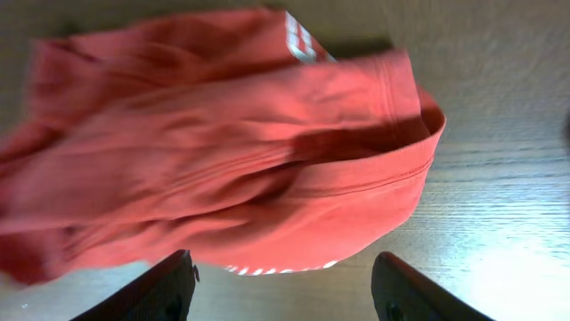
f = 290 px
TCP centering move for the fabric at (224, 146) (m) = left: 0.033 / up: 0.009
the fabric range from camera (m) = 0.166
